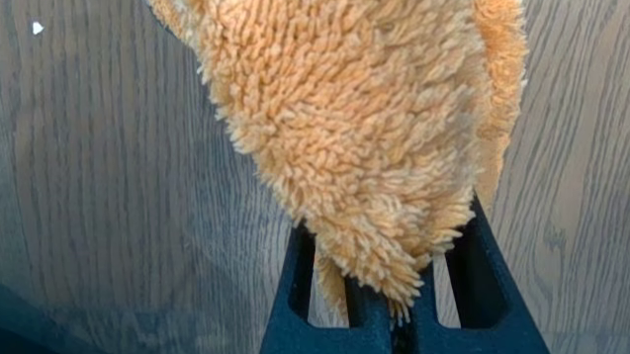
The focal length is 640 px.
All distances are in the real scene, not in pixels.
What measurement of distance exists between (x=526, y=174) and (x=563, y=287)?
11.3 centimetres

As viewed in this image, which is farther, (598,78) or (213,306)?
(213,306)

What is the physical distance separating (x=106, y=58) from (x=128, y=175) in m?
0.085

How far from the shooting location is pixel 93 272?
49.2cm

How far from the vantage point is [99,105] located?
0.430 meters

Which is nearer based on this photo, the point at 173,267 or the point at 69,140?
the point at 69,140

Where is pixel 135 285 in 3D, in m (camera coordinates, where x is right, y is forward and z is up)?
(-0.140, 0.496, -0.083)

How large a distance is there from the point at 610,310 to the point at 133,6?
43.4 centimetres

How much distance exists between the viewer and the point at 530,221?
0.475m

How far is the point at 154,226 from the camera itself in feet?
1.550

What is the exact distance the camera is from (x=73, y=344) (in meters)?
0.525

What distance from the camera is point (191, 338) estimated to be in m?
0.520

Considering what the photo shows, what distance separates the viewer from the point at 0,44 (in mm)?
411

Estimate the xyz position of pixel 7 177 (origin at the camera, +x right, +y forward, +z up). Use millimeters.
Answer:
(-220, 455, 0)

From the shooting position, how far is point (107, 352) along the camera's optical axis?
0.528m

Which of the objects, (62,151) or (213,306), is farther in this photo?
(213,306)

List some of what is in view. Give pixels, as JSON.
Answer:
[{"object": "cloth", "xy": [332, 40]}]

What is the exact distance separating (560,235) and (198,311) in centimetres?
28.7
